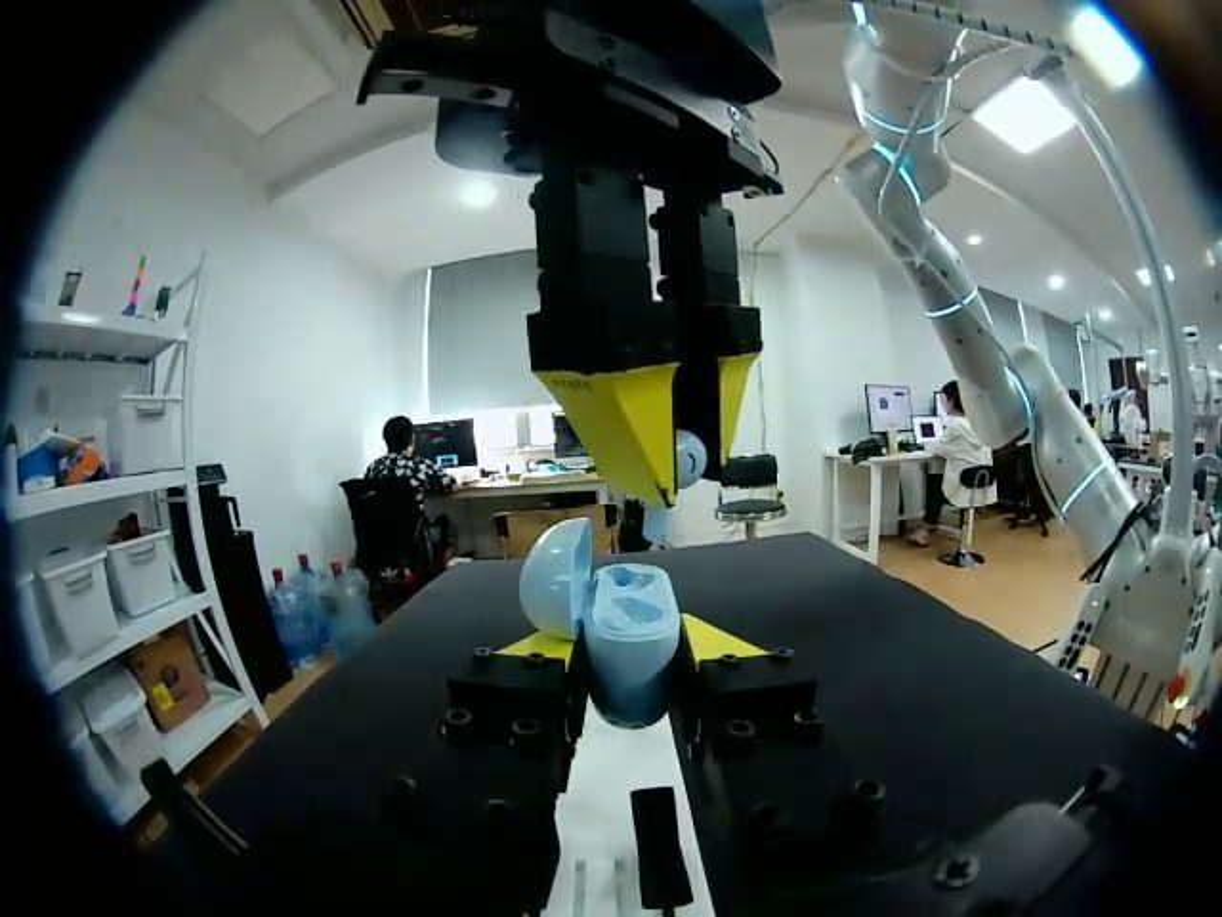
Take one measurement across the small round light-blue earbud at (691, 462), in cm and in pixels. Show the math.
Real size ≈ 1.3 cm
Endpoints: (691, 432), (691, 484)
Size in the image = 484 - 432 = 52 px
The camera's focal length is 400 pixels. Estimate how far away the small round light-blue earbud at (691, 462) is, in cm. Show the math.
Distance from the camera = focal length × real size / size in the image = 400 × 1.3 / 52 = 10.0 cm
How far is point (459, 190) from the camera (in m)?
1.809
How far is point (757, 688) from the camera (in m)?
0.069
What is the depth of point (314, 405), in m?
1.846
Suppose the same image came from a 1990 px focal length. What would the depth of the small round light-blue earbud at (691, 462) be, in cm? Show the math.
Distance from the camera = focal length × real size / size in the image = 1990 × 1.3 / 52 = 49.8 cm
